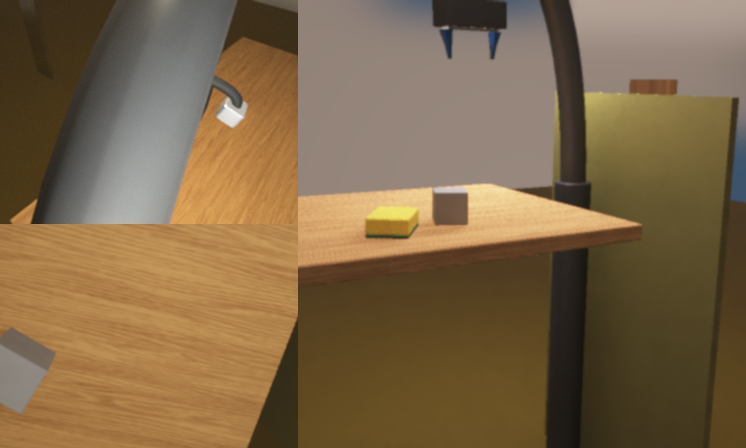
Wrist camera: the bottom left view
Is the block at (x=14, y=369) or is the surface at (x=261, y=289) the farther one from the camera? surface at (x=261, y=289)
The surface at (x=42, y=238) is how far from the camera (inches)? 14.3
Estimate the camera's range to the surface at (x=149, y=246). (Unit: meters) 0.377
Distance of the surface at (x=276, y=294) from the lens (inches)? 16.1
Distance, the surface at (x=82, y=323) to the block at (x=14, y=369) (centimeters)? 9.4
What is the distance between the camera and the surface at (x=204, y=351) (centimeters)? 41.9
